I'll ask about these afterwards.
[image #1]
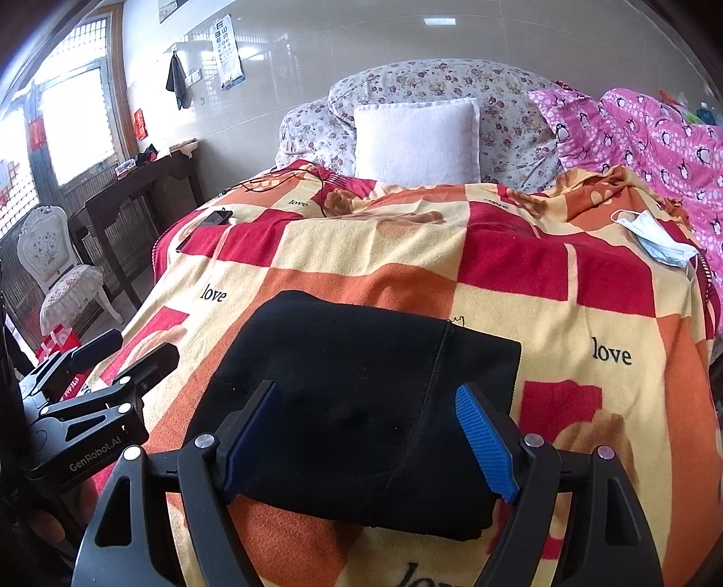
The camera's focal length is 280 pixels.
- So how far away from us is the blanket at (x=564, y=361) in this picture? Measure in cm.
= 19.6
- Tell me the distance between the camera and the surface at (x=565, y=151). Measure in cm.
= 57.8
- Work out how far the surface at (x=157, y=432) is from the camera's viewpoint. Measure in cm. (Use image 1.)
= 19.2
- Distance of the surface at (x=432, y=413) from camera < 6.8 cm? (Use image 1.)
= No.
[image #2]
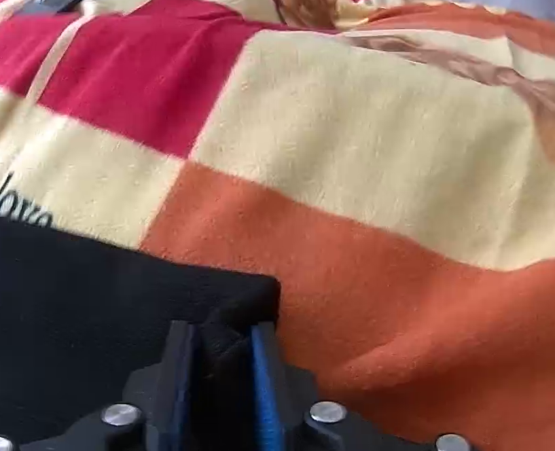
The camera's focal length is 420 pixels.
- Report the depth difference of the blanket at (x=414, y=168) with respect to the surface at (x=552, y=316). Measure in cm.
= 4.0
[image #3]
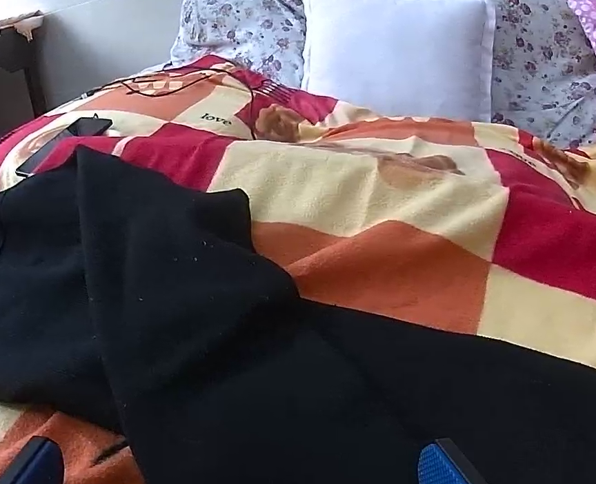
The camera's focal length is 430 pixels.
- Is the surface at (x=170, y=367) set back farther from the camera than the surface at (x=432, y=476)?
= Yes.
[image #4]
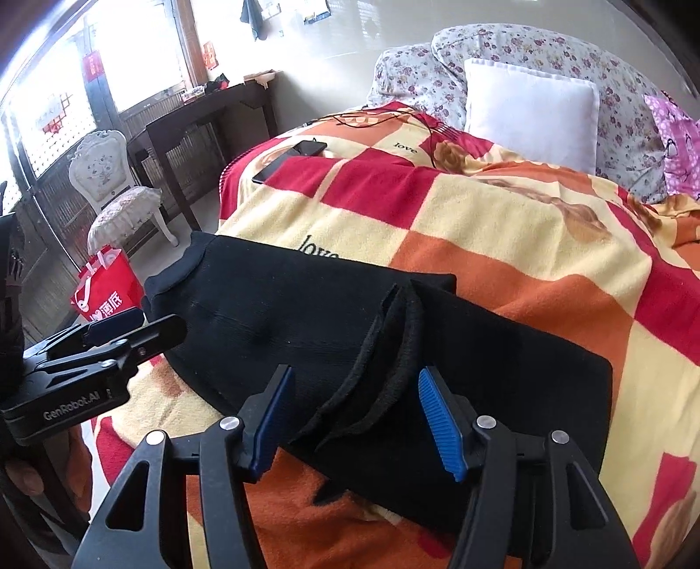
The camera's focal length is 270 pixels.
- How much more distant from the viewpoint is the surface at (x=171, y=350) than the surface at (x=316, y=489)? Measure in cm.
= 7.1
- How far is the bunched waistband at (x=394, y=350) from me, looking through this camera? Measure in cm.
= 14.4
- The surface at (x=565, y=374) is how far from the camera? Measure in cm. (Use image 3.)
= 20.8
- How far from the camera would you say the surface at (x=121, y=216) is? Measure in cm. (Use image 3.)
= 28.1
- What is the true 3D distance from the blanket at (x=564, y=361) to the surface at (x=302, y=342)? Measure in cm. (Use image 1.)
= 22.0
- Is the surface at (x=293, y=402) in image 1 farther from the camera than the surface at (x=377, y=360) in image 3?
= No.
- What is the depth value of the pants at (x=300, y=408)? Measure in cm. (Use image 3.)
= 18.7
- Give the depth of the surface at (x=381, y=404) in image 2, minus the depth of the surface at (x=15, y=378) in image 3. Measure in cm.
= -8.3
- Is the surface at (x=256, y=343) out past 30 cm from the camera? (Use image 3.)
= No.
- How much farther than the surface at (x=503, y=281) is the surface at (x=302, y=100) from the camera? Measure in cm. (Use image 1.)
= 79.9
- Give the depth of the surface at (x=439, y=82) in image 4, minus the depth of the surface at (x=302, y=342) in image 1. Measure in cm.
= 42.1
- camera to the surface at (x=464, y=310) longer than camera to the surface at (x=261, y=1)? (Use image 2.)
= No.
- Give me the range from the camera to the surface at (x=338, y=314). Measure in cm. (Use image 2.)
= 13.8
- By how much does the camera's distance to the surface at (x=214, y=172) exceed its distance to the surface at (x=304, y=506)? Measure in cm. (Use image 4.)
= 194.4
